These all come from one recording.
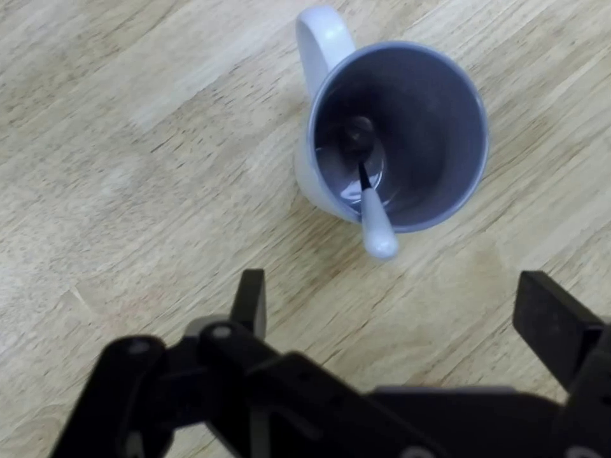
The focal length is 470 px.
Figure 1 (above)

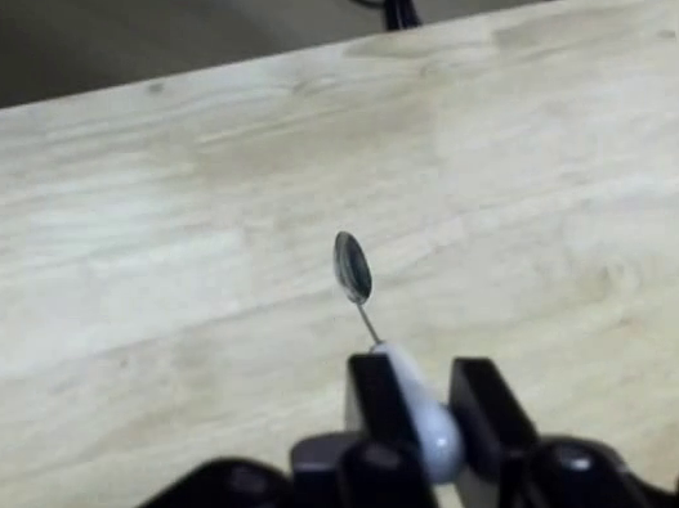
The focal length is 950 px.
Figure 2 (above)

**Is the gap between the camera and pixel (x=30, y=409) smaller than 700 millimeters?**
yes

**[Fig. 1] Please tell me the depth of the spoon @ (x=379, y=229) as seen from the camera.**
The spoon @ (x=379, y=229) sits 175 millimeters from the camera.

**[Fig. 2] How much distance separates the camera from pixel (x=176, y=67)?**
Seen from the camera, pixel (x=176, y=67) lies at a depth of 1276 millimeters.

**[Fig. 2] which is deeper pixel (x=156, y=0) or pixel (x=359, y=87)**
Looking at pixel (x=156, y=0) and pixel (x=359, y=87), the one further back is pixel (x=156, y=0).

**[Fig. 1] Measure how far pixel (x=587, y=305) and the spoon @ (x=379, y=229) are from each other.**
The estimated distance from the spoon @ (x=379, y=229) to pixel (x=587, y=305) is 275 millimeters.

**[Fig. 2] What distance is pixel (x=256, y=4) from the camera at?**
The distance between the lens and pixel (x=256, y=4) is 1333 millimeters.

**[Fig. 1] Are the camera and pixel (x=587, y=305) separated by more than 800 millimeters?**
no

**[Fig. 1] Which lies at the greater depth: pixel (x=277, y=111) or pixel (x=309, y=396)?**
Of the pair pixel (x=277, y=111) and pixel (x=309, y=396), the one farther out is pixel (x=277, y=111).

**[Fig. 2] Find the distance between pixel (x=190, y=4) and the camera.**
As far as I can tell, pixel (x=190, y=4) is 1303 millimeters from the camera.

